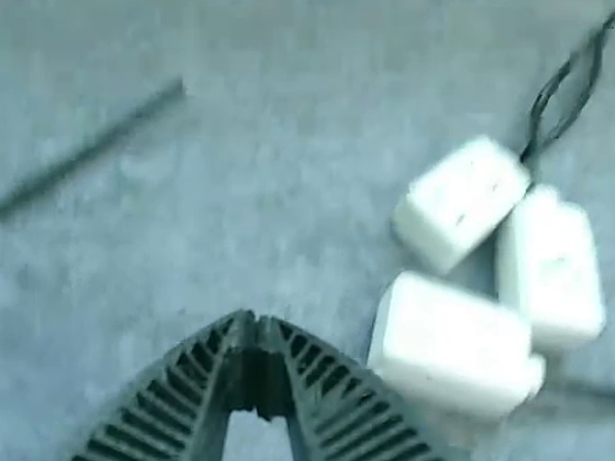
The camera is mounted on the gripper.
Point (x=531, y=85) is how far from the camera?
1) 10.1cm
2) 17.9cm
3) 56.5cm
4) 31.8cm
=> 4)
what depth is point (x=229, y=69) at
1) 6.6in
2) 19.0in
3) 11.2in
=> 3)
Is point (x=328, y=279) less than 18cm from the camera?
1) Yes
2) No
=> 2)
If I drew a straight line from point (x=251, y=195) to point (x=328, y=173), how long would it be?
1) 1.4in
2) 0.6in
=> 1)
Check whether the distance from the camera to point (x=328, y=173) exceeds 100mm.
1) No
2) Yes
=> 2)
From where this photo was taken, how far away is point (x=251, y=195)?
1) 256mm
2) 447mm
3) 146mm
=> 1)
